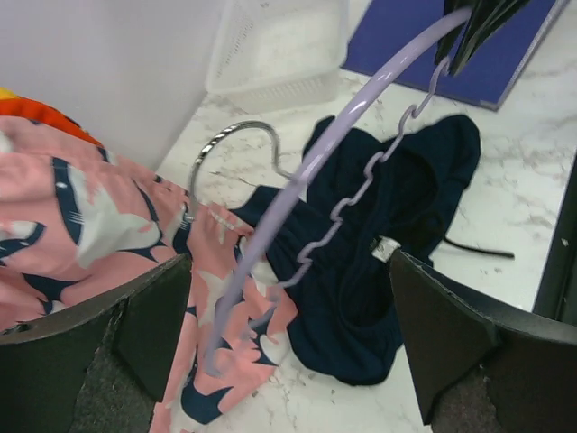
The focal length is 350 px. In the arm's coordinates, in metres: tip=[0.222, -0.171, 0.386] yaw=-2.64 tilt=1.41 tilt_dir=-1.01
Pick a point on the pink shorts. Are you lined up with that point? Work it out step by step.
Pink shorts: pixel (90, 225)
Where the gripper would land if it went straight down: (391, 363)
Error right in the image ≈ -0.196 m
Error up in the image ≈ 0.080 m
Image right, in the arm's axes = (cos(yaw), sin(yaw)) = (cos(-2.64), sin(-2.64)) = (-0.877, -0.481)
Image up, in the arm's axes = (-sin(yaw), cos(yaw)) = (0.481, -0.877)
Move = error right * image right + error up * image up = -0.196 * (-0.877, -0.481) + 0.080 * (0.481, -0.877) = (0.210, 0.024) m
Target = tip + move = (0.222, -0.171) + (0.210, 0.024) = (0.432, -0.147) m
Length of the move = sqrt(0.210^2 + 0.024^2) = 0.211 m
Lined up (within 0.02 m)? 0.211 >= 0.02, so no
